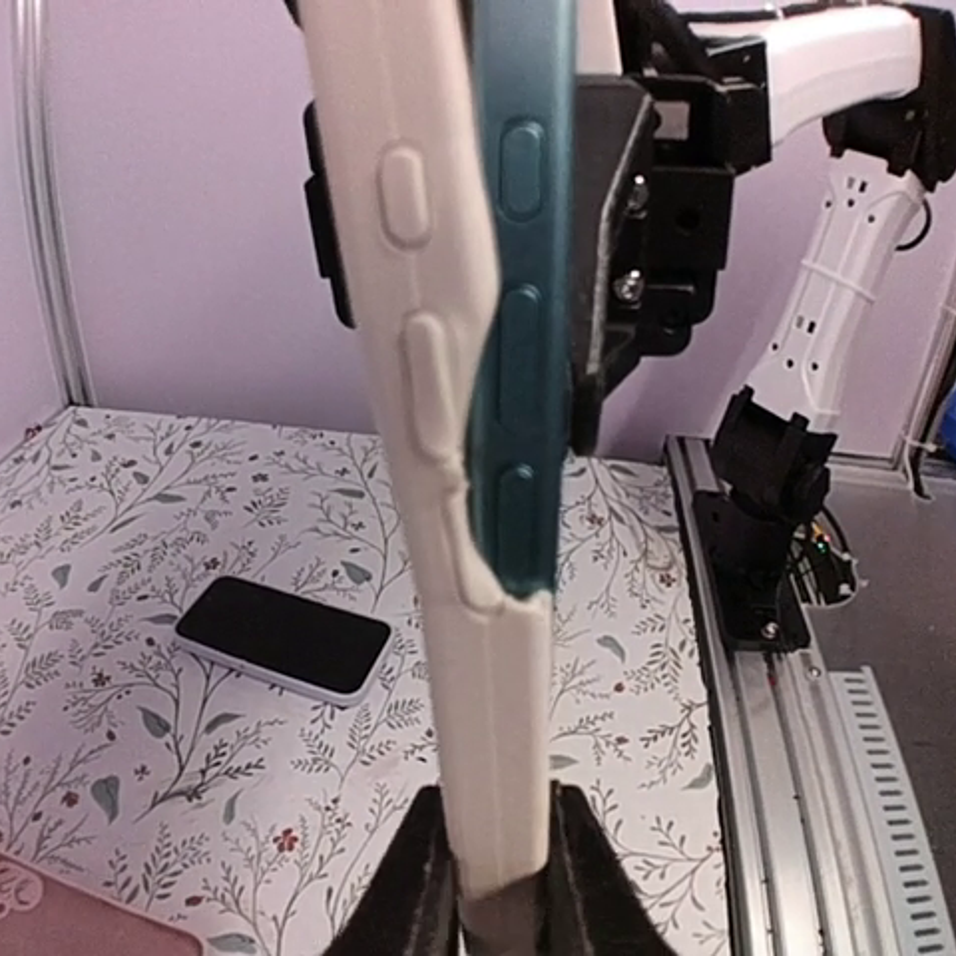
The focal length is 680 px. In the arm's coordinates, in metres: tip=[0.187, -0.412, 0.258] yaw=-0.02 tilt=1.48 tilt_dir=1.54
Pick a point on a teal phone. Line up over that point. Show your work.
Teal phone: pixel (528, 299)
Going straight down, the gripper lands at: (499, 812)
Error right in the picture ≈ -0.003 m
Error up in the picture ≈ -0.006 m (measured parallel to the ground, though from here the point appears above the landing spot)
Picture right, in the arm's axes = (cos(yaw), sin(yaw)) = (cos(-0.02), sin(-0.02)) = (1.000, -0.020)
Picture up, in the arm's axes = (-sin(yaw), cos(yaw)) = (0.020, 1.000)
Move = error right × picture right + error up × picture up = -0.003 × (1.000, -0.020) + (-0.006) × (0.020, 1.000) = (-0.003, -0.006) m
New position = tip + move = (0.187, -0.412) + (-0.003, -0.006) = (0.184, -0.418) m
Distance to move = √((-0.003)² + (-0.006)²) = 0.007 m
Lined up to begin with (within 0.02 m)? 0.007 < 0.02, so yes
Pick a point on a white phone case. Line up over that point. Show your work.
White phone case: pixel (435, 399)
Going straight down, the gripper lands at: (499, 812)
Error right in the picture ≈ -0.009 m
Error up in the picture ≈ -0.009 m (measured parallel to the ground, though from here the point appears above the landing spot)
Picture right, in the arm's axes = (cos(yaw), sin(yaw)) = (cos(-0.02), sin(-0.02)) = (1.000, -0.020)
Picture up, in the arm's axes = (-sin(yaw), cos(yaw)) = (0.020, 1.000)
Move = error right × picture right + error up × picture up = -0.009 × (1.000, -0.020) + (-0.009) × (0.020, 1.000) = (-0.009, -0.009) m
New position = tip + move = (0.187, -0.412) + (-0.009, -0.009) = (0.178, -0.421) m
Distance to move = √((-0.009)² + (-0.009)²) = 0.013 m
Lined up to begin with (within 0.02 m)? 0.013 < 0.02, so yes
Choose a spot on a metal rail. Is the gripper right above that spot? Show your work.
Metal rail: pixel (803, 717)
Going straight down, the gripper lands at: (499, 812)
Error right in the picture ≈ 0.221 m
Error up in the picture ≈ 0.208 m
Picture right, in the arm's axes = (cos(yaw), sin(yaw)) = (cos(-0.02), sin(-0.02)) = (1.000, -0.020)
Picture up, in the arm's axes = (-sin(yaw), cos(yaw)) = (0.020, 1.000)
Move = error right × picture right + error up × picture up = 0.221 × (1.000, -0.020) + 0.208 × (0.020, 1.000) = (0.225, 0.204) m
New position = tip + move = (0.187, -0.412) + (0.225, 0.204) = (0.412, -0.208) m
Distance to move = √(0.225² + 0.204²) = 0.304 m
Lined up (within 0.02 m)? 0.304 ≥ 0.02, so no
